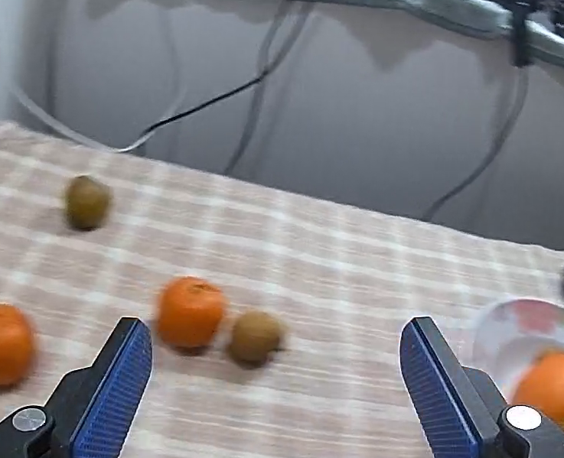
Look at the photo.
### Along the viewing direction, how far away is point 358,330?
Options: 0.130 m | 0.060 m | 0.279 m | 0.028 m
0.279 m

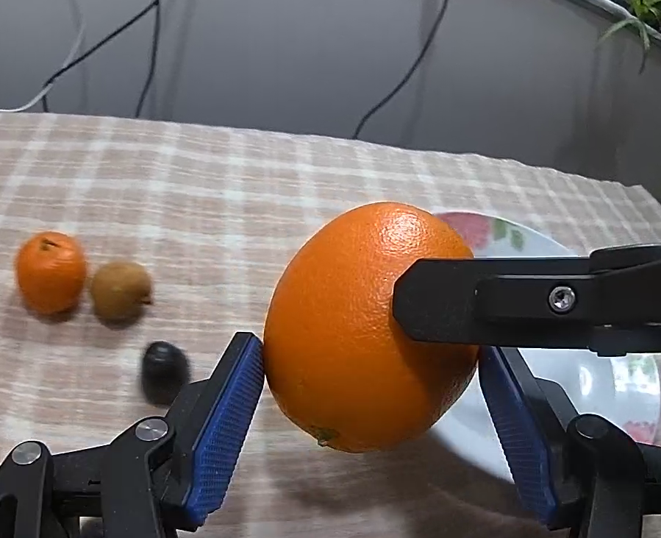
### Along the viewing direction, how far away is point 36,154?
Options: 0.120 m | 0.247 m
0.247 m

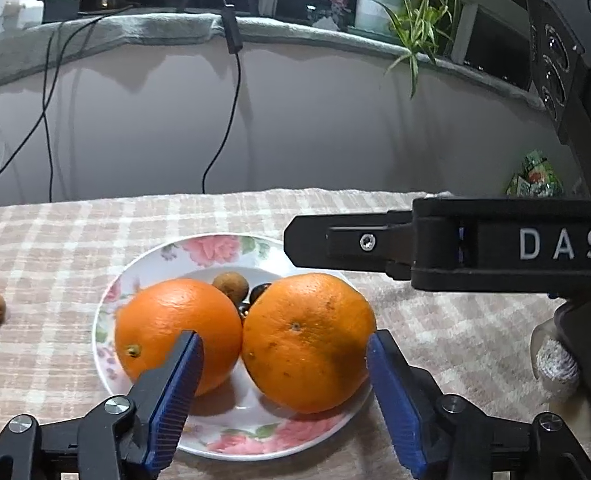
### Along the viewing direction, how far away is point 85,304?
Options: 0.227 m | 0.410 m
0.227 m

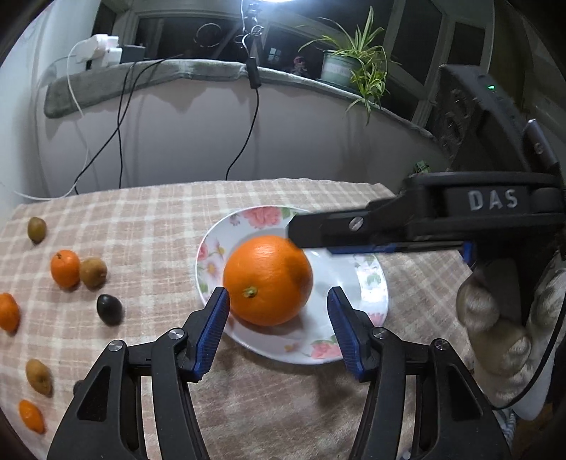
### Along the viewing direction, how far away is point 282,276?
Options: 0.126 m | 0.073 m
0.126 m

